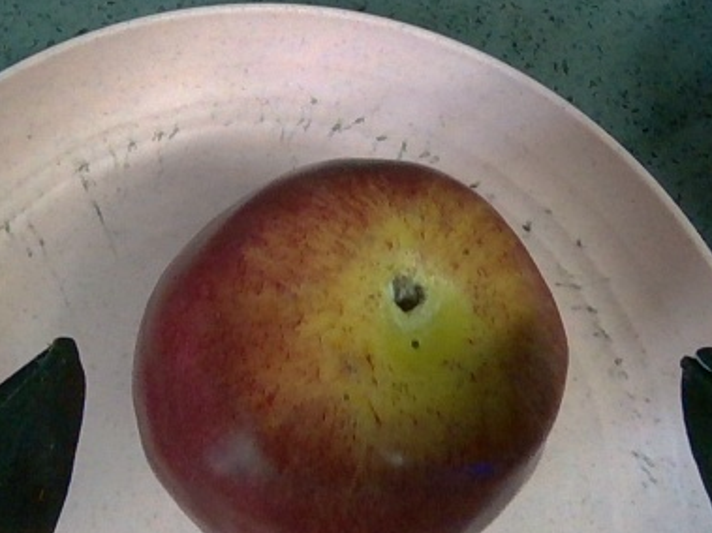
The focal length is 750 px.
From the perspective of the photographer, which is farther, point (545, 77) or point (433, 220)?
point (545, 77)

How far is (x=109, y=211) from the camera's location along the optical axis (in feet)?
0.60

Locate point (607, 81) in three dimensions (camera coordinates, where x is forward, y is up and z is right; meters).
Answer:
(0.229, 0.056, 0.076)

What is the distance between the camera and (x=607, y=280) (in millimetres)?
191

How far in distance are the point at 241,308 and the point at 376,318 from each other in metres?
0.02

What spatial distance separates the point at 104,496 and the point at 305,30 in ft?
0.40

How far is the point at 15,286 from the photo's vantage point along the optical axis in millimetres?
174

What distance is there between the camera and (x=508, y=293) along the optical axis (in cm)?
12.3

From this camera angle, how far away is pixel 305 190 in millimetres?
124

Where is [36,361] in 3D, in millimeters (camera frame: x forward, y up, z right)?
(93, -12, -40)

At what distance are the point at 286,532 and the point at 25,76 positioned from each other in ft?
0.41

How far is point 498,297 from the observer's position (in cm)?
12.2

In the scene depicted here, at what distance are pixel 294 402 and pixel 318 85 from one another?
11.1 centimetres

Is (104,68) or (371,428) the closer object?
(371,428)

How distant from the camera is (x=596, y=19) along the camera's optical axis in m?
0.24

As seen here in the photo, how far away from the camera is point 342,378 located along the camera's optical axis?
10.9 centimetres

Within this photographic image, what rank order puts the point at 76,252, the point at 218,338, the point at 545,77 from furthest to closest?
1. the point at 545,77
2. the point at 76,252
3. the point at 218,338

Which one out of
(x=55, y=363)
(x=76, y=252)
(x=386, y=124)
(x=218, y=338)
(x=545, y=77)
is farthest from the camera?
(x=545, y=77)

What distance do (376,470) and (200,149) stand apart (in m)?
0.11

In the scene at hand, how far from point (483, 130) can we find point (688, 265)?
59 millimetres

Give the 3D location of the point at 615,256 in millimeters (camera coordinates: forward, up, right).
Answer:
(190, 3, 64)

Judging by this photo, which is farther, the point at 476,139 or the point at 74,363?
the point at 476,139

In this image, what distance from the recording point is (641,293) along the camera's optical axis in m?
0.19
